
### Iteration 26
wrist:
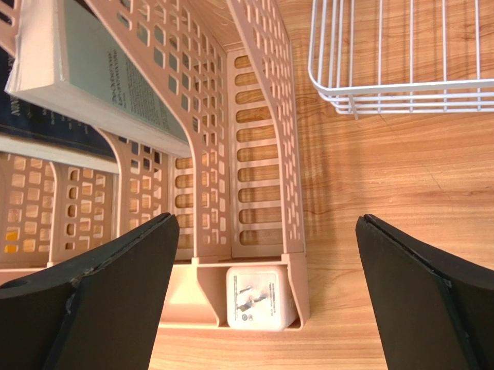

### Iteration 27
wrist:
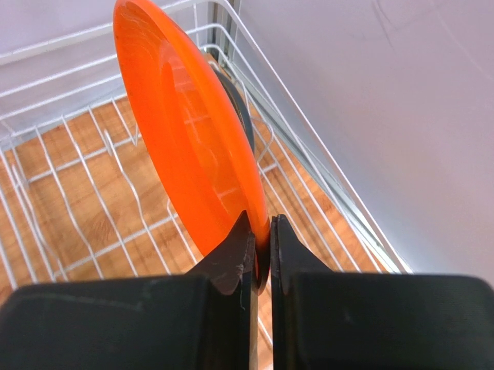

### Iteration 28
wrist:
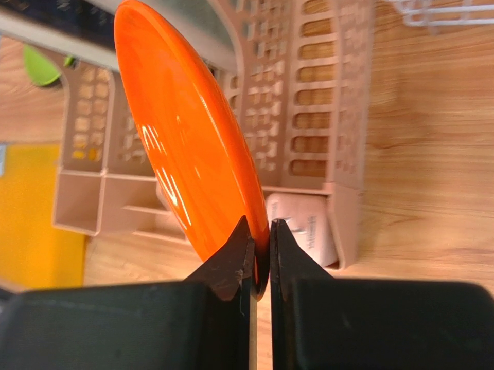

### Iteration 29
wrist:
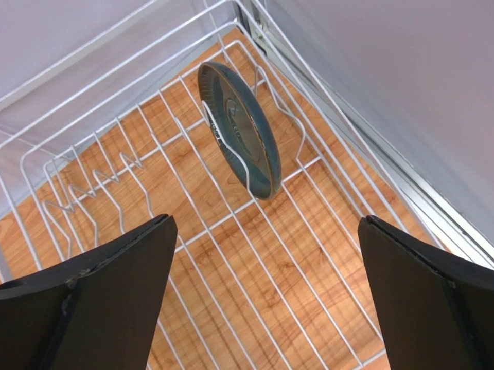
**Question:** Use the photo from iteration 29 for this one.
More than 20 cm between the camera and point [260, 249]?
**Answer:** Yes

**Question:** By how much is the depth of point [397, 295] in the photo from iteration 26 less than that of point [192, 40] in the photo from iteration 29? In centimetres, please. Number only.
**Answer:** 29

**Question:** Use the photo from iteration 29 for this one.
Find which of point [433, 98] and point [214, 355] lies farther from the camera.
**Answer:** point [214, 355]

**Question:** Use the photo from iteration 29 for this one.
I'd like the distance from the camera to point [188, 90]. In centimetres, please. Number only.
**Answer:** 38

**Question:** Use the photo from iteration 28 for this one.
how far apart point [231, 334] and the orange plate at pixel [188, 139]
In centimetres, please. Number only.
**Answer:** 15

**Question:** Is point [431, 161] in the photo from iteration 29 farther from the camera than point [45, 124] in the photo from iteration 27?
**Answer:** No

